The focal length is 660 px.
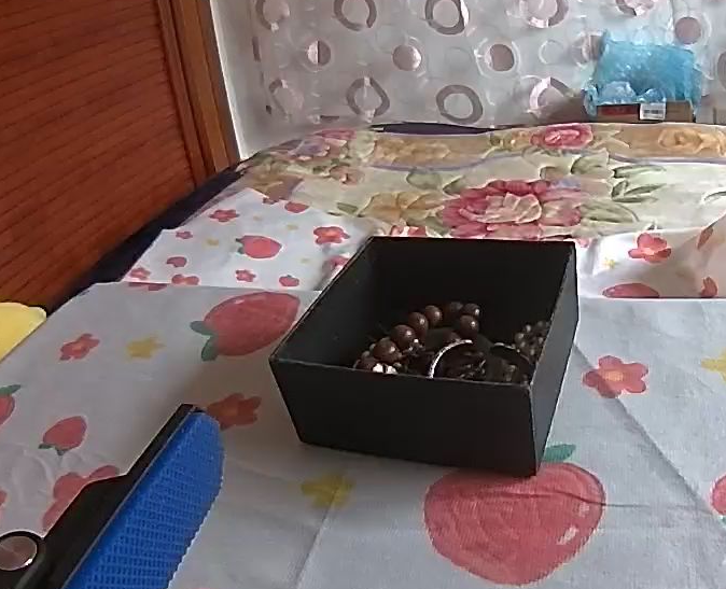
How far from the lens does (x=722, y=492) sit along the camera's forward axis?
253mm

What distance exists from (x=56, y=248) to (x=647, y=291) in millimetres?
987

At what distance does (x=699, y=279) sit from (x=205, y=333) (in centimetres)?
67.9

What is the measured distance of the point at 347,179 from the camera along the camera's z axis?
139.5 centimetres

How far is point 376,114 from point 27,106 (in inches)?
57.74

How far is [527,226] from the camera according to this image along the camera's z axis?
110.9cm

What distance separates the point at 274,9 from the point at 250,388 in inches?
83.57

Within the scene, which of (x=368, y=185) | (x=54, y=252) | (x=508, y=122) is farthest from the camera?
(x=508, y=122)

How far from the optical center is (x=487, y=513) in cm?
28.2

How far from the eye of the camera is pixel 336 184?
4.497 feet

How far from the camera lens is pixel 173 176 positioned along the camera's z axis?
1418mm

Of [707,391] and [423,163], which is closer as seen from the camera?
[707,391]

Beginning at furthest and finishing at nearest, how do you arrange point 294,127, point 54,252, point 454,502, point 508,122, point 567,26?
point 294,127 > point 508,122 > point 567,26 > point 54,252 > point 454,502

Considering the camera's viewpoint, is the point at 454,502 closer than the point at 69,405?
Yes

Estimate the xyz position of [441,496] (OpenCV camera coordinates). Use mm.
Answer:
(33, 94, 297)

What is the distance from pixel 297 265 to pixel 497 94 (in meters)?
1.297

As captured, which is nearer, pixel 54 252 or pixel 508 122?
pixel 54 252

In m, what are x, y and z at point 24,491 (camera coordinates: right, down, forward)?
(-0.206, 0.119, 0.349)

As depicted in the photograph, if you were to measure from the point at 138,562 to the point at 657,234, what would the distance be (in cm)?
102.8

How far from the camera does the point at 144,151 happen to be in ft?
4.338

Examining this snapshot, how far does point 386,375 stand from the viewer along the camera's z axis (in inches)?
11.45

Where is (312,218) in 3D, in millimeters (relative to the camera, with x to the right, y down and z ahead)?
(-95, -142, 1244)

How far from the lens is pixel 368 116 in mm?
2313
